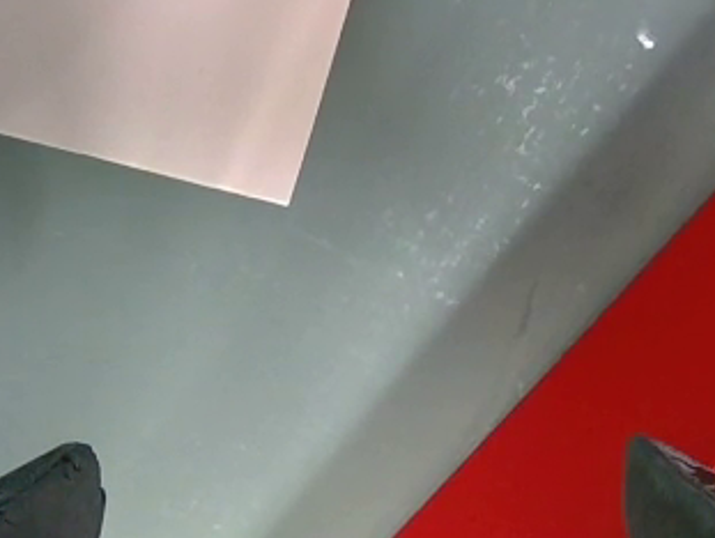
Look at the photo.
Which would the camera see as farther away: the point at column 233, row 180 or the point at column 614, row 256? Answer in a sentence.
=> It's the point at column 614, row 256.
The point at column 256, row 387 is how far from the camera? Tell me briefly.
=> About 20.1 cm.
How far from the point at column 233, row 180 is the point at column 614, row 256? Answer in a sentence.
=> That's roughly 8.6 cm.
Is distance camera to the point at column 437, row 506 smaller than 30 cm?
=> Yes.
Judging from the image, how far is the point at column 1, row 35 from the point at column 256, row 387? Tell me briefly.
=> Somewhere around 9.2 cm.
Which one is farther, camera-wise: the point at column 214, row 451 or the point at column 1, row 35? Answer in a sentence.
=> I think the point at column 214, row 451.
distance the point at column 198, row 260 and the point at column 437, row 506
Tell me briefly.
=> Looks like 8.4 cm.
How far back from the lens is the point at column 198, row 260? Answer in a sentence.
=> It's 18.5 cm away.
